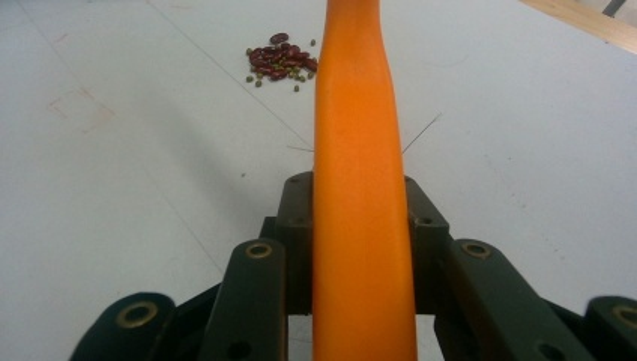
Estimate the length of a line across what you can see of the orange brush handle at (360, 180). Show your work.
Actual span ≈ 2.2 cm
Edges: (314, 180), (403, 180)
Span in pixels = 403 − 314 = 89 px
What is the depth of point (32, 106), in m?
0.230
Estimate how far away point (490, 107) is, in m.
0.252
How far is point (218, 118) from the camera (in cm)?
23.3
